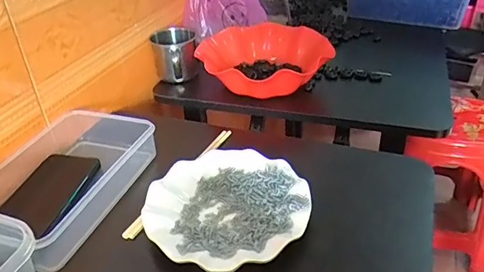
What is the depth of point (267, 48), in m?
0.725
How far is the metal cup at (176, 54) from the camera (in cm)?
79.3
